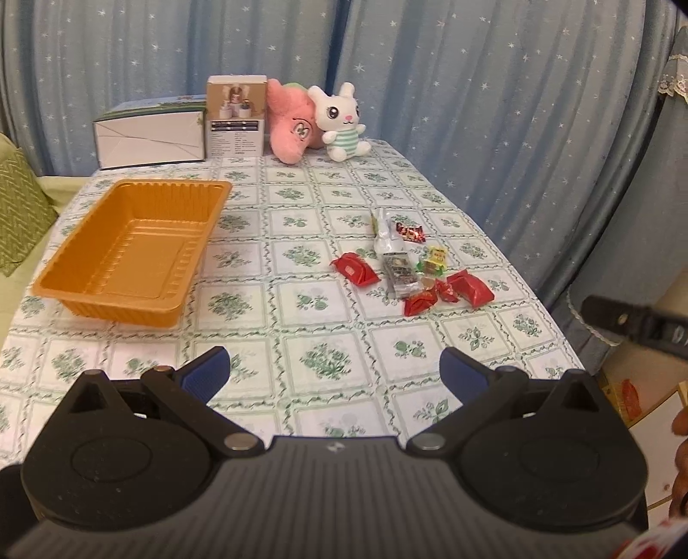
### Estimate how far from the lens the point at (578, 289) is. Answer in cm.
about 107.9 centimetres

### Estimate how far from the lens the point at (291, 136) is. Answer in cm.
about 67.0 centimetres

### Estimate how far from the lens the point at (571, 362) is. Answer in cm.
about 36.4 centimetres

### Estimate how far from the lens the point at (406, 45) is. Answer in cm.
about 74.8 centimetres

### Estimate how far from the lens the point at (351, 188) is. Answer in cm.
about 63.0 centimetres

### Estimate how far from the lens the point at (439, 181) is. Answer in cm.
about 105.9 centimetres

